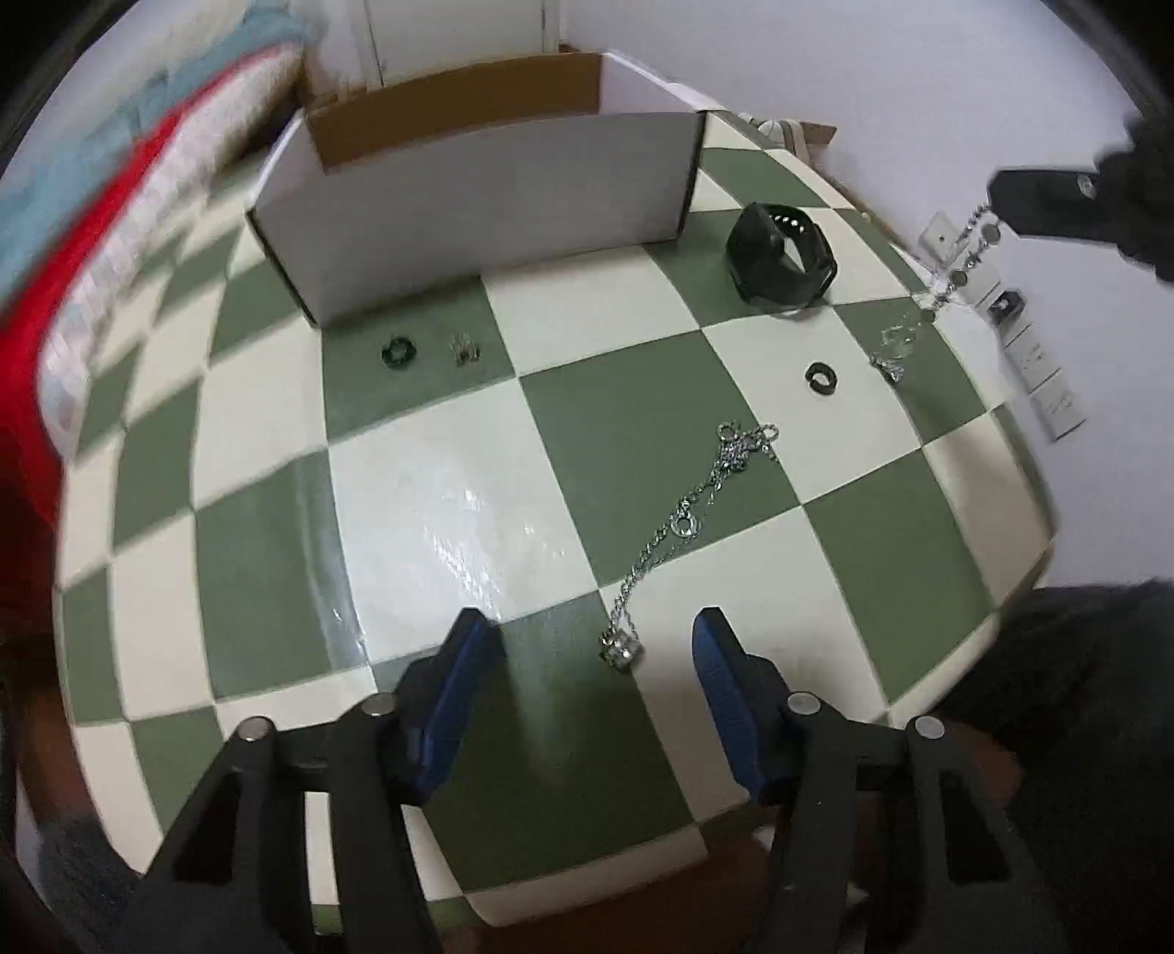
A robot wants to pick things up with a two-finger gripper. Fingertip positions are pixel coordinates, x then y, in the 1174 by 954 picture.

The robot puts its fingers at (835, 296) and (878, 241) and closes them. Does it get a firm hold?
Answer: No

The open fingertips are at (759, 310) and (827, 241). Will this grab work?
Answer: Yes

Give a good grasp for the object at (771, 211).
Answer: [[733, 205], [849, 314]]

